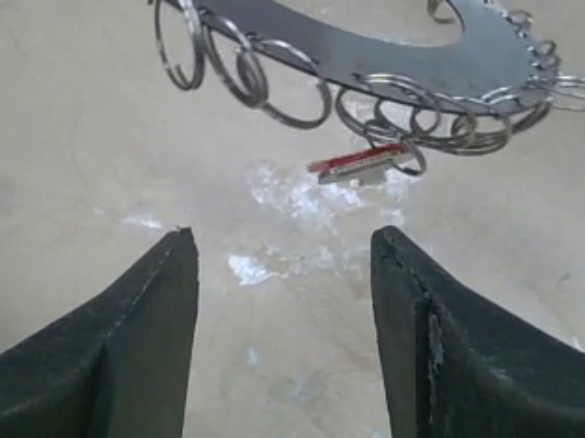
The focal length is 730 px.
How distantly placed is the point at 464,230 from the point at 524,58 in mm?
228

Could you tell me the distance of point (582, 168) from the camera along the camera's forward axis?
410 millimetres

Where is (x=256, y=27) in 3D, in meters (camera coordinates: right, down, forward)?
(-0.007, -0.039, 0.147)

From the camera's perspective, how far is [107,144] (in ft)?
1.48

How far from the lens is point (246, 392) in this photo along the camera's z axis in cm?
39.3

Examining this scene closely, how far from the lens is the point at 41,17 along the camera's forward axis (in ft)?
1.60

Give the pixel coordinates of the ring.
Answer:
(284,45)

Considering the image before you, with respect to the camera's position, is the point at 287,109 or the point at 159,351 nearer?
the point at 159,351

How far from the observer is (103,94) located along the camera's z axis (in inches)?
18.22

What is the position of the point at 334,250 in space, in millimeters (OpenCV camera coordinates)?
(23, 17, 412)

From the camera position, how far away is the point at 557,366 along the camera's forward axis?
0.07m

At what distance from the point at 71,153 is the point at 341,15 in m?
0.19

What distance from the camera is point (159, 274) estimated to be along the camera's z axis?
113 millimetres

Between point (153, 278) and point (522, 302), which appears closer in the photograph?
point (153, 278)

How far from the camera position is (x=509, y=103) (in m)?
0.17

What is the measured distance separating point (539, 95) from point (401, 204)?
9.63 inches

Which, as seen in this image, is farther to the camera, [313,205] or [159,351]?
[313,205]

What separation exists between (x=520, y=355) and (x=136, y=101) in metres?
0.41
